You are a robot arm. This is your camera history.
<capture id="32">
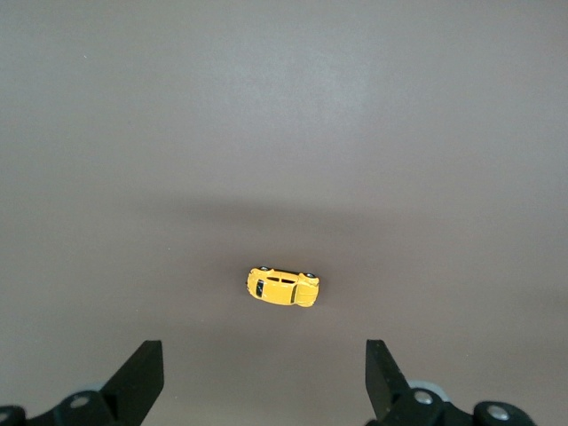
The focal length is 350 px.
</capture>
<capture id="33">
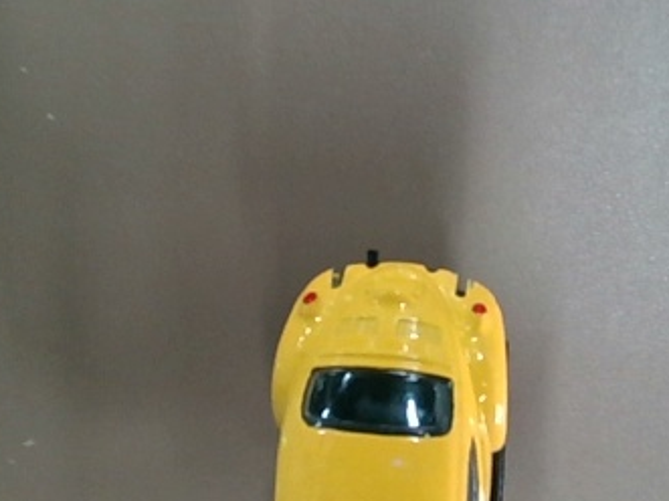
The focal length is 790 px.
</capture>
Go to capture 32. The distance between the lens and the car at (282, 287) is 48.7 centimeters.
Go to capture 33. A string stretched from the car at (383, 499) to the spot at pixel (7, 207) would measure 13.9 centimeters.
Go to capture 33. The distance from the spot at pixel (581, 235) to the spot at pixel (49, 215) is 14.0 centimeters.
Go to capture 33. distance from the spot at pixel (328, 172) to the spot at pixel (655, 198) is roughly 8.3 centimeters
